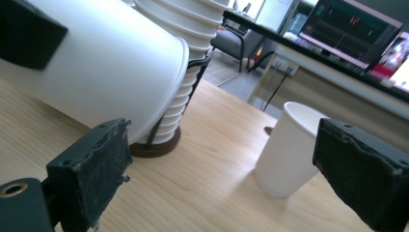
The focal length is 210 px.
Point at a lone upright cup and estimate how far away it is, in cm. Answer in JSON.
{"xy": [289, 149], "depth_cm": 24.5}
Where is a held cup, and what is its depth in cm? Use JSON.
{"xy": [105, 62], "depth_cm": 10.4}
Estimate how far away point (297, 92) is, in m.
1.532
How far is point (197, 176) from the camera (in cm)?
25.9
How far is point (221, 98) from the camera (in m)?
0.497
